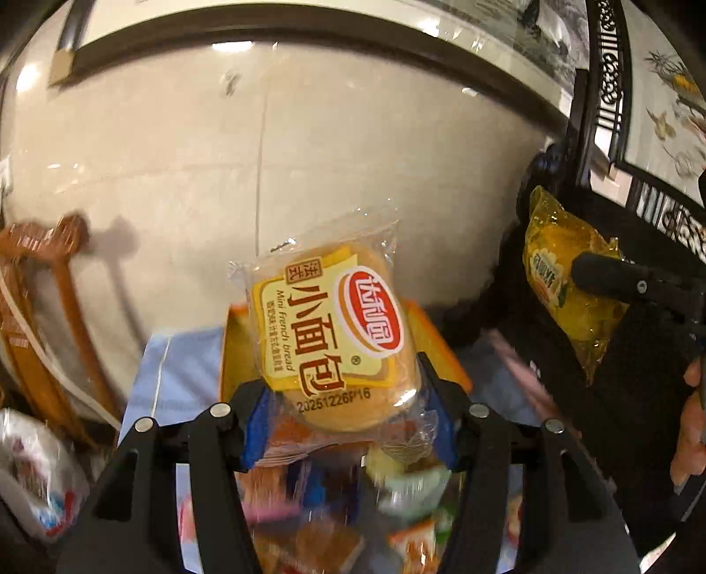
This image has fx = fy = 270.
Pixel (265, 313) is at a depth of 85 mm.
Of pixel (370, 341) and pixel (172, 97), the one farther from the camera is pixel (172, 97).
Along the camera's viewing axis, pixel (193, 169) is 334 mm out.
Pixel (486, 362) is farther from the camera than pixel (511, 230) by 94 mm.
